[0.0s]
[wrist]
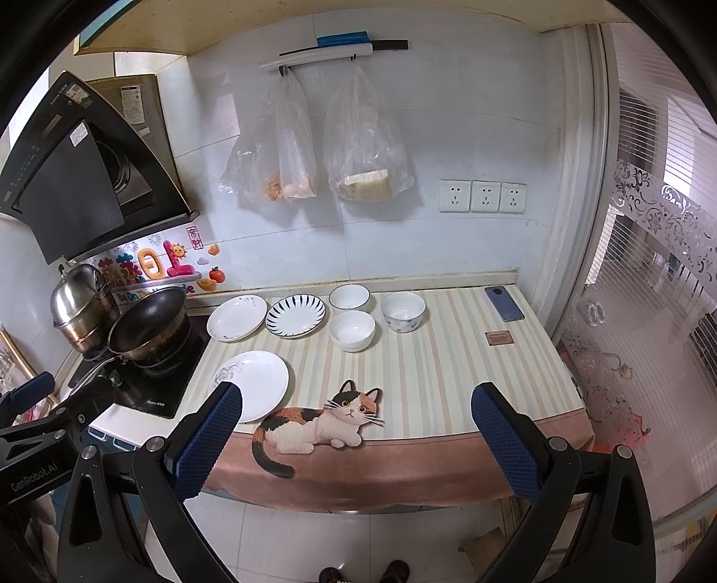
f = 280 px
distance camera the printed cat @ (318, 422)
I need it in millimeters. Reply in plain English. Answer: The camera depth at the printed cat @ (318, 422) is 534mm.
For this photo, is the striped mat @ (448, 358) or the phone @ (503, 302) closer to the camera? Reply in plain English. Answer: Between the striped mat @ (448, 358) and the phone @ (503, 302), the one closer to the camera is the striped mat.
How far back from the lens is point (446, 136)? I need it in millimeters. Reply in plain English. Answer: Looking through the camera, point (446, 136) is about 552mm away.
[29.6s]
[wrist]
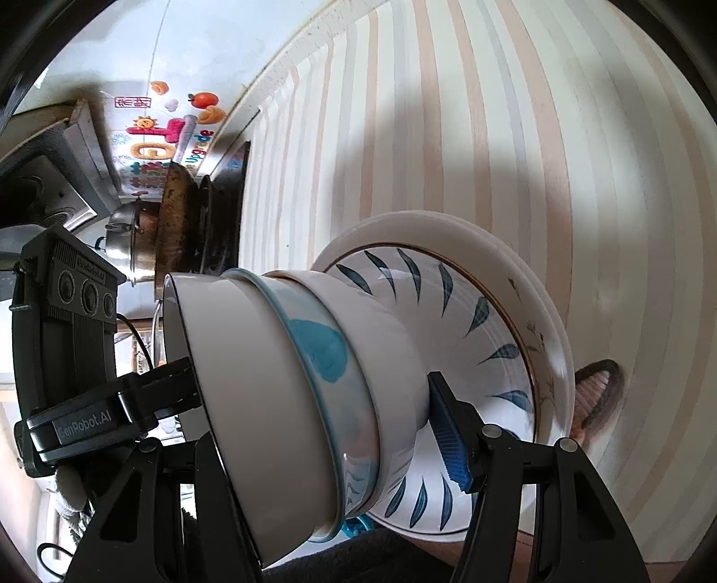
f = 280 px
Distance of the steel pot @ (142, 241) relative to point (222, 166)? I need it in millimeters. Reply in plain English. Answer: In the real scene, point (222, 166) and the steel pot @ (142, 241) are separated by 348mm, point to point.
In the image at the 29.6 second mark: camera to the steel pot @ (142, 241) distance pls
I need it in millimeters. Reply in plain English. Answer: In camera coordinates, the steel pot @ (142, 241) has a depth of 631mm.
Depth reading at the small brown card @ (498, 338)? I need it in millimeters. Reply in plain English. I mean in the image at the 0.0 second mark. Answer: The distance from the camera to the small brown card @ (498, 338) is 648mm.
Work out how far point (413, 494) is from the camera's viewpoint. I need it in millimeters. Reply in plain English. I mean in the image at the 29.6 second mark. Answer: Point (413, 494) has a depth from the camera of 140mm.
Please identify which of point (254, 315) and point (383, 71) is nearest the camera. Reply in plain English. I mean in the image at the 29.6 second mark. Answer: Of the two, point (254, 315) and point (383, 71), the one nearest the camera is point (254, 315).
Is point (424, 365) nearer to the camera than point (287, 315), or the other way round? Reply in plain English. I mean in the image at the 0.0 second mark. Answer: When point (287, 315) and point (424, 365) are compared by distance to the camera, the closer is point (424, 365).
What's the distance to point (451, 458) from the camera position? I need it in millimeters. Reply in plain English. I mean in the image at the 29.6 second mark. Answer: The distance between the lens and point (451, 458) is 77mm.
